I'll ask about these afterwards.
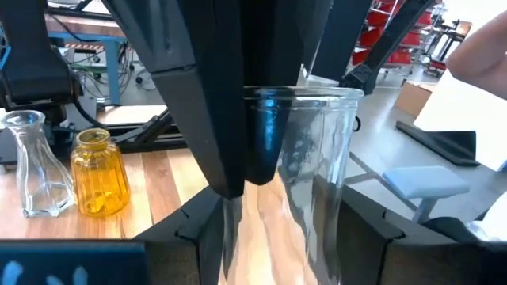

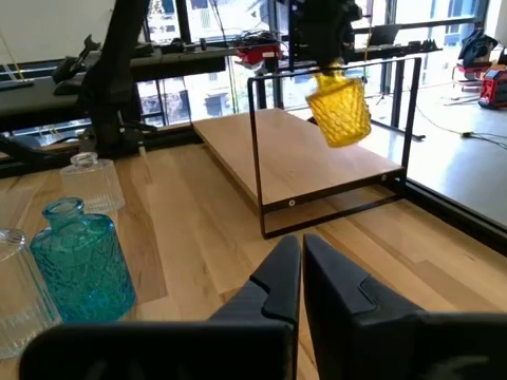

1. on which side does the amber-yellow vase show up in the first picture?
Left
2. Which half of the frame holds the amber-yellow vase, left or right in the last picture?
Right
